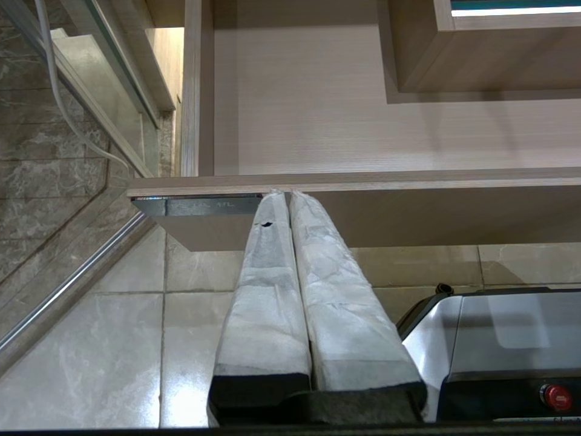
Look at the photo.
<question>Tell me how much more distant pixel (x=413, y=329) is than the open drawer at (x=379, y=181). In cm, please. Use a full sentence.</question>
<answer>Seen from the camera, pixel (x=413, y=329) lies further off than the open drawer at (x=379, y=181) by about 18.6 cm.</answer>
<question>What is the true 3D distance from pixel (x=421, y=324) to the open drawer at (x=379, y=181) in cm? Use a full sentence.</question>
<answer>The segment joining pixel (x=421, y=324) and the open drawer at (x=379, y=181) has a length of 26.0 cm.</answer>
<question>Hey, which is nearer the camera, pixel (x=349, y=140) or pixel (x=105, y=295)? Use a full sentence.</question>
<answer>Of pixel (x=349, y=140) and pixel (x=105, y=295), the camera is closer to pixel (x=349, y=140).</answer>
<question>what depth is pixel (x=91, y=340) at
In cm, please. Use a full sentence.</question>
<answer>Pixel (x=91, y=340) sits 64.1 cm from the camera.</answer>
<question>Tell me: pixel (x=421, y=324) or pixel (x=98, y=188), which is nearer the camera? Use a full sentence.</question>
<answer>In this photo, of pixel (x=421, y=324) and pixel (x=98, y=188), the one closer to the camera is pixel (x=421, y=324).</answer>
